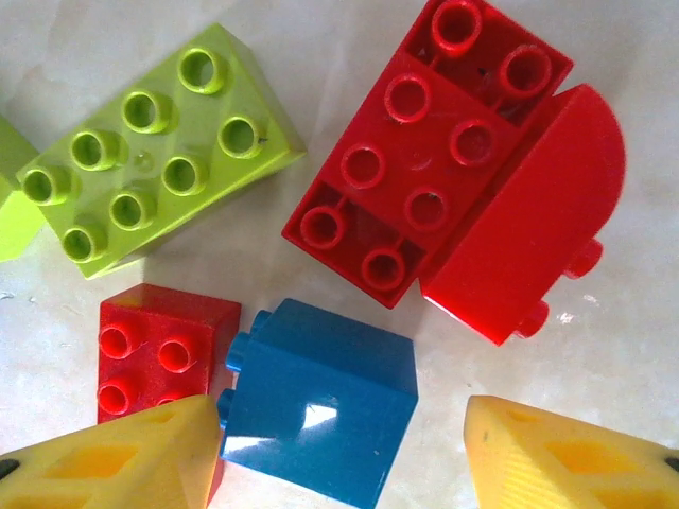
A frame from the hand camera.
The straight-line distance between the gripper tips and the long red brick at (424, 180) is 55 millimetres.
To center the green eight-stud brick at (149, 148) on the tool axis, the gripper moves 44 millimetres left and 54 millimetres up.
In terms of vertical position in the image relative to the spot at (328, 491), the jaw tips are further up.
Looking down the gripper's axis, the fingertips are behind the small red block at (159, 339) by 18 millimetres.
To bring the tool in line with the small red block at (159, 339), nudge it left.
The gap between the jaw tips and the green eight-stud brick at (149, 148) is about 75 millimetres.
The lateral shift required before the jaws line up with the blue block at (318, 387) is 5 millimetres left.
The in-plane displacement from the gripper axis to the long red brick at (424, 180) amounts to 17 millimetres right and 49 millimetres up.
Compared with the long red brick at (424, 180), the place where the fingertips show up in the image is lower.
